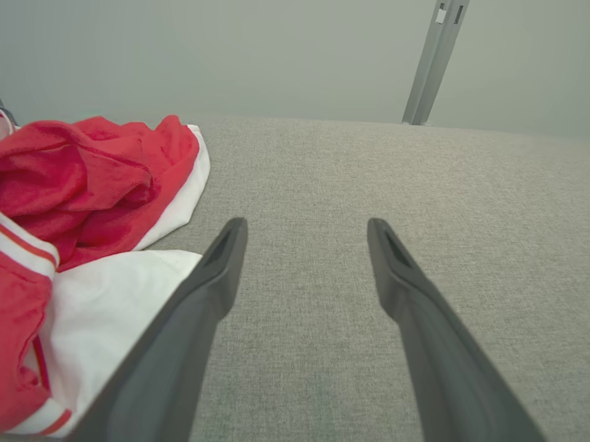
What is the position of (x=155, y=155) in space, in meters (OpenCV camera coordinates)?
(-0.121, -0.057, 0.257)

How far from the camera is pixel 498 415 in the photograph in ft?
0.17

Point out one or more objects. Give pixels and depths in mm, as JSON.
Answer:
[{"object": "garment", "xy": [27, 215], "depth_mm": 181}]

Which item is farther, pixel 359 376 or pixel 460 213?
pixel 460 213

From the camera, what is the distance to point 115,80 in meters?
0.66

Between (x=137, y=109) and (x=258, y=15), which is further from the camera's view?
(x=137, y=109)

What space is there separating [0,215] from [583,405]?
34.3cm

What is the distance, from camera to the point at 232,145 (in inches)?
13.43

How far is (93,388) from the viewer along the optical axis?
0.14 meters

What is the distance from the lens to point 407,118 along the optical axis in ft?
2.48

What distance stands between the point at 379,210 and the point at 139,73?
0.66 meters

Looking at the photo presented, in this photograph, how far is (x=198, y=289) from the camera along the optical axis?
0.250ft

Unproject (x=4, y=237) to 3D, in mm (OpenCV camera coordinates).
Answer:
(-157, 9, 157)

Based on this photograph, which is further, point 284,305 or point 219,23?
point 219,23

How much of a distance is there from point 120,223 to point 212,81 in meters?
0.57

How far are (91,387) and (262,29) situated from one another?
672mm

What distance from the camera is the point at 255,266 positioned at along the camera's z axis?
0.701 ft

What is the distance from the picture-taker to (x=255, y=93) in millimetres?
696
